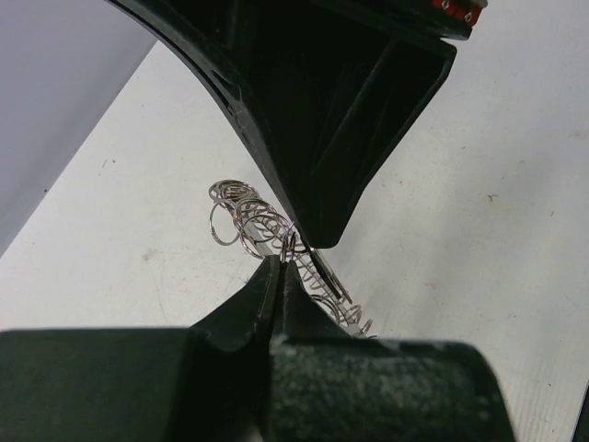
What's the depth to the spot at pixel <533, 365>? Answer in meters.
About 0.279 m.
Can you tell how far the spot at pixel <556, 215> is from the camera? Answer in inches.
About 12.4 in.
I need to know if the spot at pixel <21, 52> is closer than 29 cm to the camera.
No.
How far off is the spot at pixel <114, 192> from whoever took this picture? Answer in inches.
About 20.3 in.
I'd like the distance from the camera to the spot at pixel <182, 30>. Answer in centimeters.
About 7.5 cm.
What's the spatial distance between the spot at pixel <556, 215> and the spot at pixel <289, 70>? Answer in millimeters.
About 325 mm.
